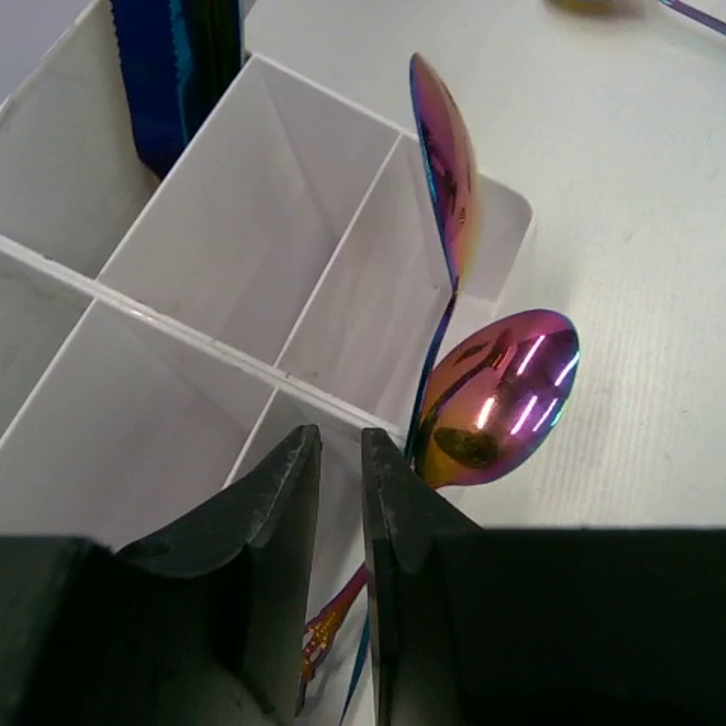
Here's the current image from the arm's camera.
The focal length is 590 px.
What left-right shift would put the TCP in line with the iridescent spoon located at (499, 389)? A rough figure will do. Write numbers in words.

Four centimetres right

